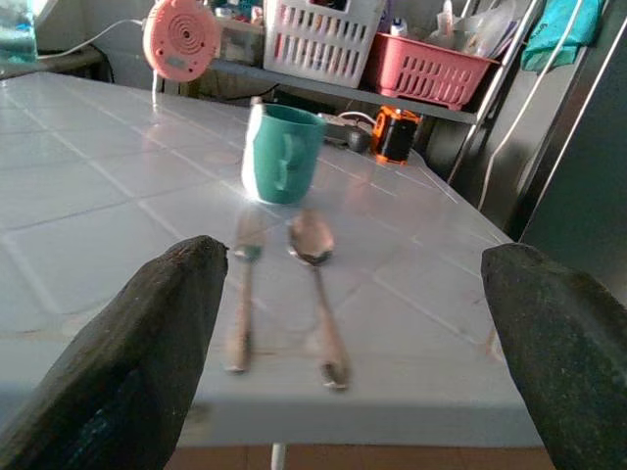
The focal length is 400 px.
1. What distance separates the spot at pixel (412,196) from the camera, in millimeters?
577 mm.
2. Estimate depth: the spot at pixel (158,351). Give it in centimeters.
Roughly 6.3 cm.
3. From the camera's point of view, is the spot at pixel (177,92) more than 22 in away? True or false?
true
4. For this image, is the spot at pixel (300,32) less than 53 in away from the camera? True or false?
true
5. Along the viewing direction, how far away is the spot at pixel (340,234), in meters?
The camera is 0.403 m from the spot at pixel (340,234).
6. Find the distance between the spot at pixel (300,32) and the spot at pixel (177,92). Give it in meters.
Estimated: 0.287 m.
